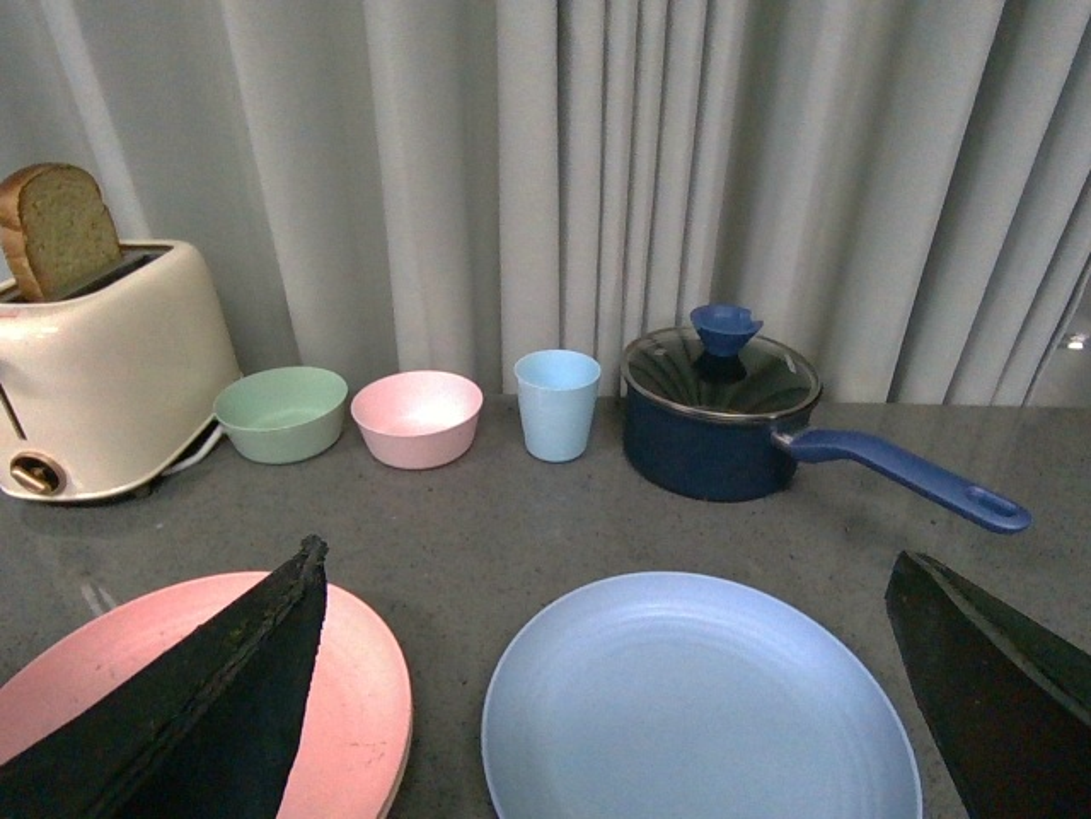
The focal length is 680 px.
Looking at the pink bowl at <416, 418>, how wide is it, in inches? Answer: 4.3 in
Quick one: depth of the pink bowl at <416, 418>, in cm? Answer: 66.3 cm
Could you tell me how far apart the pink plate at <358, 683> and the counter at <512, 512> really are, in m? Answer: 0.201 m
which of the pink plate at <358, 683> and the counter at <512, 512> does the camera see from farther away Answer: The counter
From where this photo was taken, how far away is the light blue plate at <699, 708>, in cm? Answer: 39.1 cm
